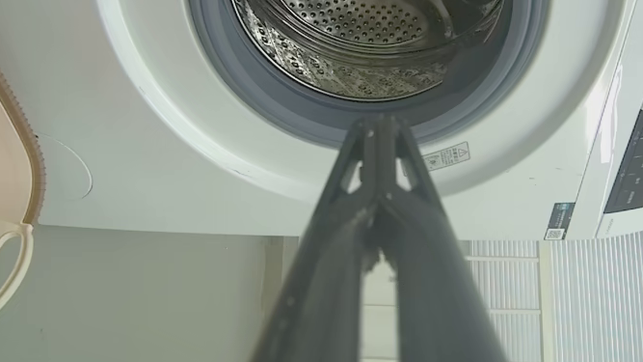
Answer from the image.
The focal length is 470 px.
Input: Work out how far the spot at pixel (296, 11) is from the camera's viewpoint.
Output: 839 millimeters
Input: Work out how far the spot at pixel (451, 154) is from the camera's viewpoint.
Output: 546 millimeters
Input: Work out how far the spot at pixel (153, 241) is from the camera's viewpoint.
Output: 1078 millimeters
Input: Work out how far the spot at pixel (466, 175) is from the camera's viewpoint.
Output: 557 millimeters
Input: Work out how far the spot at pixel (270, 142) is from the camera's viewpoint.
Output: 570 millimeters
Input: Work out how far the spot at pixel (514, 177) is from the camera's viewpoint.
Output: 532 millimeters
